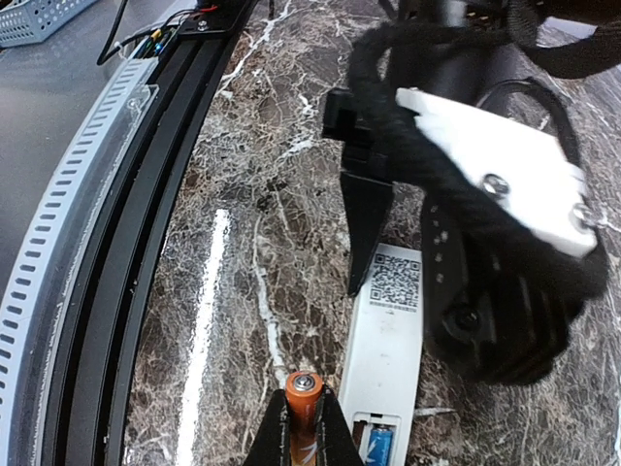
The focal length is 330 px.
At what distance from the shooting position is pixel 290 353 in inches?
6.73

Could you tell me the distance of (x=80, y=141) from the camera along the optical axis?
0.799 feet

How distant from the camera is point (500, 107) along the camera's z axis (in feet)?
0.351

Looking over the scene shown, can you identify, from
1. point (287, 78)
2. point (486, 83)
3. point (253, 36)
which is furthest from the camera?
point (253, 36)

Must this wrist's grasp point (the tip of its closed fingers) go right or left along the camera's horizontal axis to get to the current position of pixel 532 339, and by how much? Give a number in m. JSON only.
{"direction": "right", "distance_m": 0.038}

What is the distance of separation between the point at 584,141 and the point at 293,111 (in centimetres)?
32.3

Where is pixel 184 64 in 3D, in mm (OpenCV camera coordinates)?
(-121, -176, 302)

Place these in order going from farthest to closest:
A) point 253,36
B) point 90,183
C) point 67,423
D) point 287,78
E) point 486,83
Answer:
1. point 253,36
2. point 287,78
3. point 90,183
4. point 67,423
5. point 486,83

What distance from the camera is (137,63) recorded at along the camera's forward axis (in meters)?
0.301

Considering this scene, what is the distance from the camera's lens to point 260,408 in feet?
0.512

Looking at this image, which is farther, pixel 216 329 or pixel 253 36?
pixel 253 36

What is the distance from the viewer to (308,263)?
197 mm

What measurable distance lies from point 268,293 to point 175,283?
5.7 cm

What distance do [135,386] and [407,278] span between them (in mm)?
161

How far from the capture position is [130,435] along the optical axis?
0.471 feet

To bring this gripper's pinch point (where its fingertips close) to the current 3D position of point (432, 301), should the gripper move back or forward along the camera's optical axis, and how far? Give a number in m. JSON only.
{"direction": "back", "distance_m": 0.029}

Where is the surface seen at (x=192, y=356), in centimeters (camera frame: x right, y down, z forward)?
(-6.0, 6.8, 16.8)

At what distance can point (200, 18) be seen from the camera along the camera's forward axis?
1.105ft

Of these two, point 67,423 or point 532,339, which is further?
point 67,423

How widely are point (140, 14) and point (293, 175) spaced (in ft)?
1.313

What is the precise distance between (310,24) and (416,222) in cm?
28.2

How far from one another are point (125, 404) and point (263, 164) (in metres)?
0.181

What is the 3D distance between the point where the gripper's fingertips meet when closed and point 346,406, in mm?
57

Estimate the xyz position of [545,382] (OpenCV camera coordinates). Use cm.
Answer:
(15.5, 9.4, 15.7)

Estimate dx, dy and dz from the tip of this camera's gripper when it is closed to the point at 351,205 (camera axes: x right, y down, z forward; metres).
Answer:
(0.020, -0.063, 0.039)

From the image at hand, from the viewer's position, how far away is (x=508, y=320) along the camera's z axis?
0.163 ft

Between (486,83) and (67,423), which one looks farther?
(67,423)
